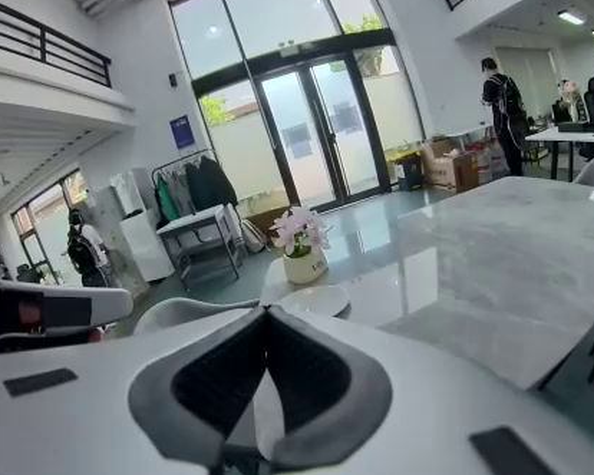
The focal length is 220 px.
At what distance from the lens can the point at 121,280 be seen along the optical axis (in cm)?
271.5

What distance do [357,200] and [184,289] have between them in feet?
9.326

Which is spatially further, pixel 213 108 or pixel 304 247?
pixel 213 108

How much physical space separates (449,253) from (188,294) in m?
2.365

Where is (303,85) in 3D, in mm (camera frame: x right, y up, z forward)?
(150, 2317, 2836)

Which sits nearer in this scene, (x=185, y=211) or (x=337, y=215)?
(x=185, y=211)

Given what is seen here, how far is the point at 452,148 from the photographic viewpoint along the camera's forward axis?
2.729 m

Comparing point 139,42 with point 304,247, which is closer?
point 304,247

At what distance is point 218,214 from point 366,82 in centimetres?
308.3

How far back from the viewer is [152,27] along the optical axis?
1.937 metres

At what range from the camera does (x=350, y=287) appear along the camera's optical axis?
0.528 m

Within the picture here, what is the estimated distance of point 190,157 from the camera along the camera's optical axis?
2643mm

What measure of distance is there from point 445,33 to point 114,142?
5.880 m

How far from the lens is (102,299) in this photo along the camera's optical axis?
12.4 centimetres

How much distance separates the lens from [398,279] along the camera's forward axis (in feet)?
1.625

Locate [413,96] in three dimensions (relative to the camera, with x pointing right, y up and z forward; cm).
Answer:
(205.8, 228.4, 301.2)

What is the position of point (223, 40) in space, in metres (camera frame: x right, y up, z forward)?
(-1.085, 3.014, 2.388)

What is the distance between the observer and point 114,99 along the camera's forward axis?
1.881 m

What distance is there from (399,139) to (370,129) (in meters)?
0.551

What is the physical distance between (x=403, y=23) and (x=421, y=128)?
179.9cm

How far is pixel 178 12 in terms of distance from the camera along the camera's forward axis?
205.7 cm
